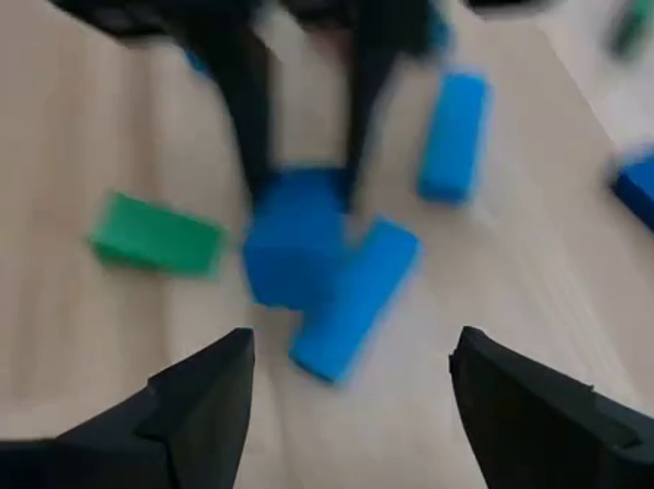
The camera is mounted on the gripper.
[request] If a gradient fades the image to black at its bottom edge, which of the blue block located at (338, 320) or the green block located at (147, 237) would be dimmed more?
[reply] the blue block
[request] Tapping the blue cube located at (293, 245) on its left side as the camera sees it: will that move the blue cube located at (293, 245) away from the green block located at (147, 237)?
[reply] yes
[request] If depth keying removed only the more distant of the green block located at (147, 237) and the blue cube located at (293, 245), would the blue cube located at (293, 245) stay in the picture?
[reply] yes
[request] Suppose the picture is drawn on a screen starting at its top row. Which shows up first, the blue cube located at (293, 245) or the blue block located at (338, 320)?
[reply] the blue cube
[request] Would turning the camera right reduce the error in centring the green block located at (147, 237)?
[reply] no
